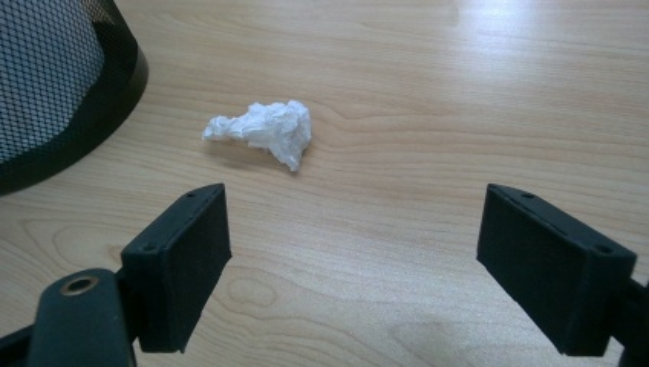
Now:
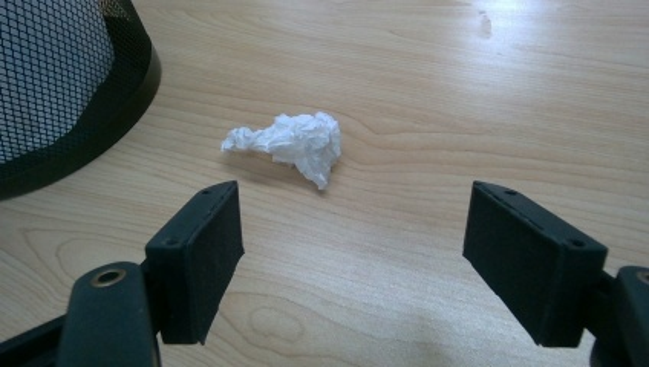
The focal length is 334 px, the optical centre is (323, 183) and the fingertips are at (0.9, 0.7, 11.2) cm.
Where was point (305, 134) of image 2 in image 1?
[275, 120]
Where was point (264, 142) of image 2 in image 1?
[238, 129]
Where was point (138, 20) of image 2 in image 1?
[124, 24]
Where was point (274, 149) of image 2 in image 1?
[247, 134]
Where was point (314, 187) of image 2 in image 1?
[287, 169]
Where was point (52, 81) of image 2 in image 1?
[43, 82]
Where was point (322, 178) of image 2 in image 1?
[293, 159]
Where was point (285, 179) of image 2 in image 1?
[261, 164]
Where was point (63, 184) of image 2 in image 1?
[58, 178]
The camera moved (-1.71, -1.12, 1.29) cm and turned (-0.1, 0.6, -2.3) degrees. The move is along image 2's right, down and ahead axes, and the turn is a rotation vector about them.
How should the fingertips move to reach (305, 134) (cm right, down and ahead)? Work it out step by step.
Same point in image 1: (275, 120)
Lens distortion: small
Corrected for the turn = (275, 120) rotated by (0.1, -0.6, 2.3) degrees = (274, 117)
Disparity in x = 274 − 305 = -31 px
Pixels from centre = 274 − 323 = -49 px
Depth = (focal length × move right − pixels from centre × move ahead) / disparity = (334 × (-1.71) − (-49) × 1.29) / (-31) = (-571.14 − (-63.21)) / (-31) = -507.93 / (-31) = 16.4 cm
Right of the camera = (x − centre x) × depth / focal length = (305 − 323) × 16.4 / 334 = -0.9 cm
Down from the camera = (y − centre y) × depth / focal length = (134 − 183) × 16.4 / 334 = -2.4 cm
From the fingertips = (right, down, depth) − fingertips = (-0.9, -2.4, 16.4) − (0.9, 0.7, 11.2) = (-1.8, -3.1, 5.2) cm
Is that point where the fingertips would close? no
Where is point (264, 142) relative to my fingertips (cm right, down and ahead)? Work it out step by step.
Same point in image 1: (238, 129)
Lens distortion: small
Corrected for the turn = (238, 129) rotated by (0.1, -0.6, 2.3) degrees = (236, 125)
Disparity in x = 236 − 264 = -28 px
Pixels from centre = 236 − 323 = -87 px
Depth = (focal length × move right − pixels from centre × move ahead) / disparity = (334 × (-1.71) − (-87) × 1.29) / (-28) = (-571.14 − (-112.23)) / (-28) = -458.91 / (-28) = 16.4 cm
Right of the camera = (x − centre x) × depth / focal length = (264 − 323) × 16.4 / 334 = -2.9 cm
Down from the camera = (y − centre y) × depth / focal length = (142 − 183) × 16.4 / 334 = -2.0 cm
From the fingertips = (right, down, depth) − fingertips = (-2.9, -2.0, 16.4) − (0.9, 0.7, 11.2) = (-3.8, -2.7, 5.2) cm
Is that point where the fingertips would close? no
